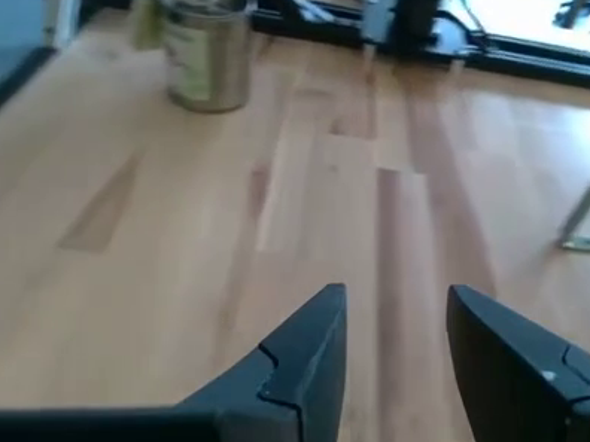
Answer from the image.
1. How far away from the viewer does the point at (417, 151) sit? Roughly is fine.
0.44m.
2. In terms of depth, which comes first from the camera: the point at (155, 162) or the point at (331, 338)?
The point at (331, 338).
3. Compare the depth of the point at (239, 106) and the point at (191, 274); which is closer to the camera?
The point at (191, 274).
